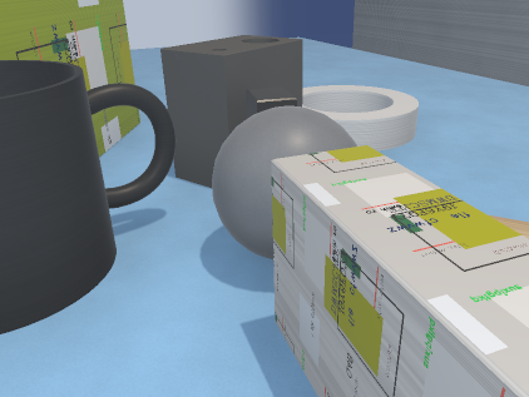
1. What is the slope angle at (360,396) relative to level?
90°
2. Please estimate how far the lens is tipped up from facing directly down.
65°
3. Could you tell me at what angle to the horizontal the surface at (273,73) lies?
90°
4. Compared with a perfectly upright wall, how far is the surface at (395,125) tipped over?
0°
